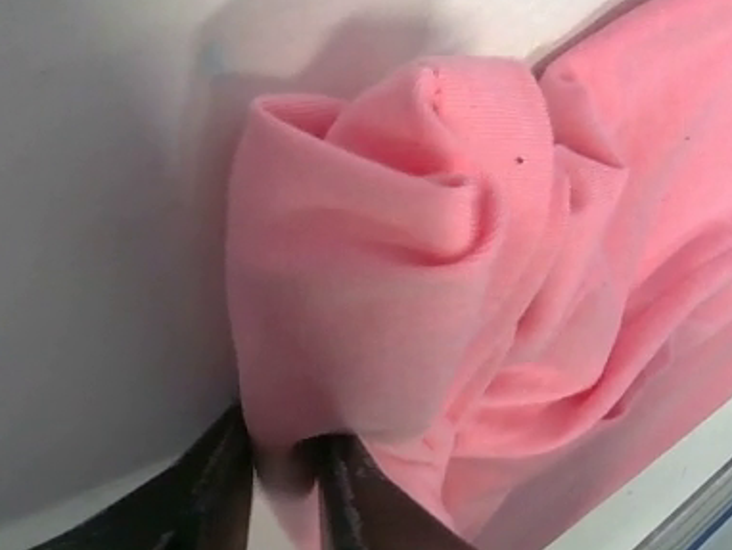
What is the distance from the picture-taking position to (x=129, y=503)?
0.298ft

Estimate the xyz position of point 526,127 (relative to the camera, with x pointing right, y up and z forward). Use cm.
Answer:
(2.6, 2.4, 12.5)

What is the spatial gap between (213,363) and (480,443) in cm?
9.8

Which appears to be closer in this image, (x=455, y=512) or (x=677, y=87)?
(x=677, y=87)

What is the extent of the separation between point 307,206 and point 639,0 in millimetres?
93

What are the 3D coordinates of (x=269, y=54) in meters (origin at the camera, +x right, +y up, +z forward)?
(-0.014, 0.032, 0.111)

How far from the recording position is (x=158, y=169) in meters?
0.11

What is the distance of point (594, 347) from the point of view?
20.3 centimetres

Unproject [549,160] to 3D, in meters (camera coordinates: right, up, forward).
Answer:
(0.031, 0.019, 0.131)

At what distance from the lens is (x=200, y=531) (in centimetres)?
8.2

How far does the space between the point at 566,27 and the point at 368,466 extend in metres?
0.09

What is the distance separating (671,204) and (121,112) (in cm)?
15.1

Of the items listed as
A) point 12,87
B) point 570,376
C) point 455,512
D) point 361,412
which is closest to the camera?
point 12,87

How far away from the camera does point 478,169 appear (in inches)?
4.68

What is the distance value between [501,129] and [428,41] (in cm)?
2.1

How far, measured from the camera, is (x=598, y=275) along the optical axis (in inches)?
7.42

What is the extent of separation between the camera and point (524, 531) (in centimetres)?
27.6

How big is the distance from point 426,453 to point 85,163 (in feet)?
0.37

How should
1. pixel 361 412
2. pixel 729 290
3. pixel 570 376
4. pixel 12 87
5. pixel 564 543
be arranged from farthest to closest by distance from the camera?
pixel 564 543
pixel 729 290
pixel 570 376
pixel 361 412
pixel 12 87

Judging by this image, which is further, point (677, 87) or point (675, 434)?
point (675, 434)

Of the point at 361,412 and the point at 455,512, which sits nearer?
the point at 361,412

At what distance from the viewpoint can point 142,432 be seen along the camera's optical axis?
13.3 cm

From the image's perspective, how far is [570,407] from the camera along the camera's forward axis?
0.23 m
